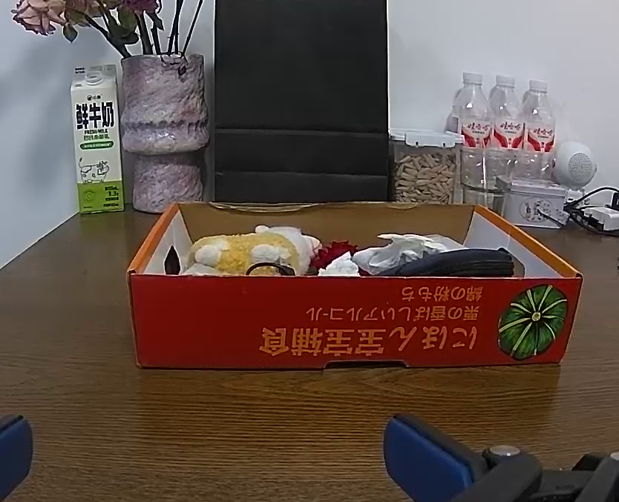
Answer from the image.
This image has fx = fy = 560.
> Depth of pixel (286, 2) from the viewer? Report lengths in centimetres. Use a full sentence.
The range from the camera to pixel (286, 2) is 75.2 cm.
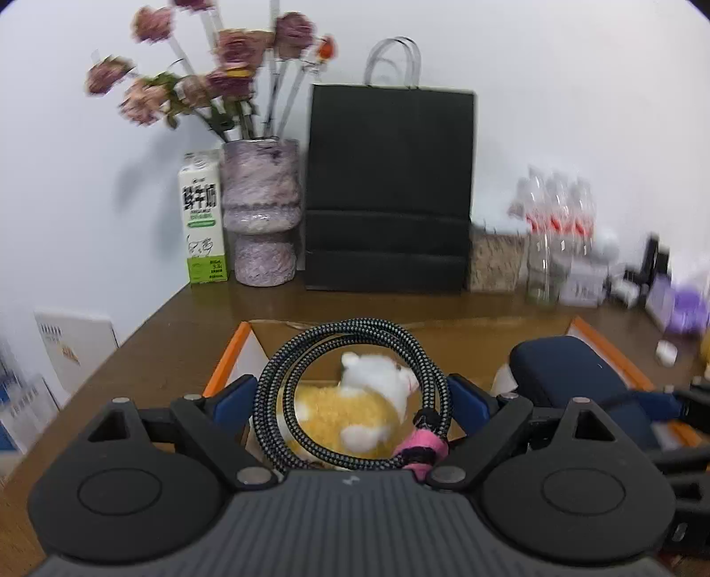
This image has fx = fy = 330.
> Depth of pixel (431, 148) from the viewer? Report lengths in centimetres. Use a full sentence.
The range from the camera to pixel (431, 148) is 44.8 cm.
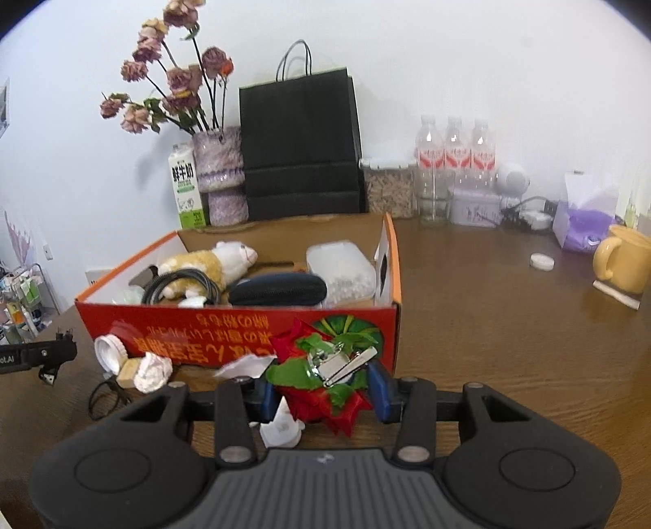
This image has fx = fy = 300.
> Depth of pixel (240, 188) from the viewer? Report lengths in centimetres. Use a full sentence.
The range from the camera to pixel (240, 188) is 67.7 cm.
